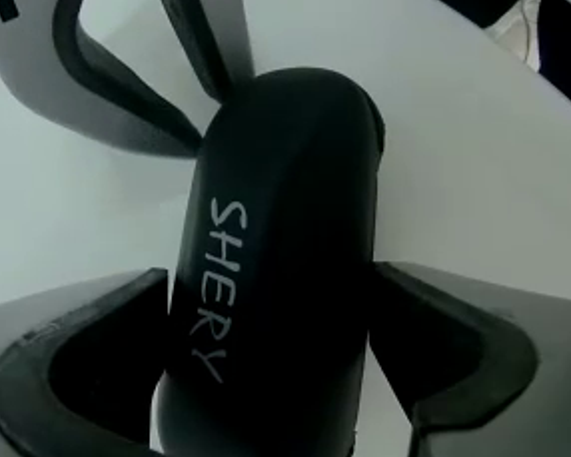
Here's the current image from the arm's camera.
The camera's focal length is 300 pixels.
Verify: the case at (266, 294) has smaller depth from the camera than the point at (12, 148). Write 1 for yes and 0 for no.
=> 1
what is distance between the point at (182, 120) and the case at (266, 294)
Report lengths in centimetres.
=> 7.7
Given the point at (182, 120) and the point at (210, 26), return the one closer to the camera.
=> point at (210, 26)
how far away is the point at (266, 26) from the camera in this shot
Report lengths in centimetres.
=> 15.2
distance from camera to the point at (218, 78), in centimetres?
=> 11.3
